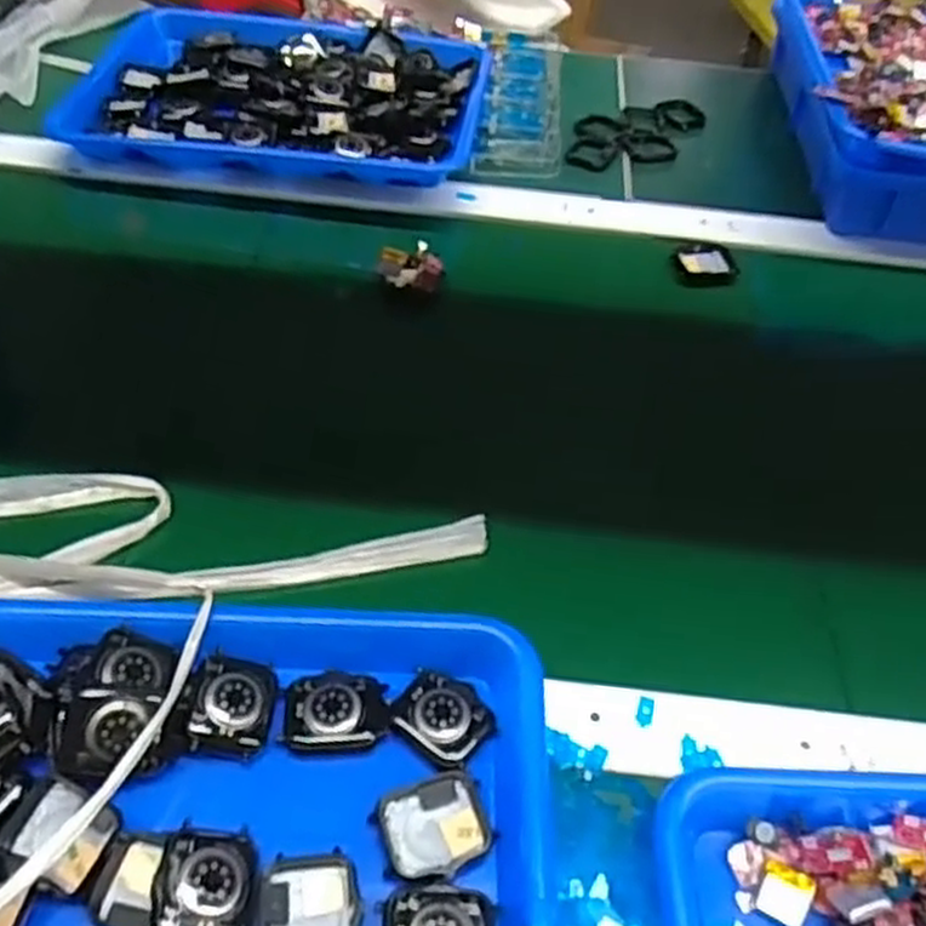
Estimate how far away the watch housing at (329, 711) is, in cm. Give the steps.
Edges: (284, 716), (389, 716)
Actual size ≈ 4.7 cm
Apparent size = 389 − 284 = 105 px
Focal length ≈ 900 px
Distance = focal length × actual size / apparent size = 900 × 4.7 / 105 = 40.3 cm
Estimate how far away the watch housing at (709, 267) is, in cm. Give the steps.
Edges: (674, 265), (736, 265)
Actual size ≈ 4.7 cm
Apparent size = 736 − 674 = 62 px
Distance = focal length × actual size / apparent size = 900 × 4.7 / 62 = 68.2 cm
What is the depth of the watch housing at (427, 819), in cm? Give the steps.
Edges: (385, 850), (484, 813)
Actual size ≈ 4.5 cm
Apparent size = √((484 − 385)² + (850 − 813)²) = 106 px
Distance = focal length × actual size / apparent size = 900 × 4.5 / 106 = 38.2 cm
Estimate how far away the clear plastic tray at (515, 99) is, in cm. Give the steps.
Edges: (534, 41), (512, 179)
Actual size ≈ 13.2 cm
Apparent size = √((534 − 512)² + (179 − 41)²) = 140 px
Distance = focal length × actual size / apparent size = 900 × 13.2 / 140 = 84.9 cm
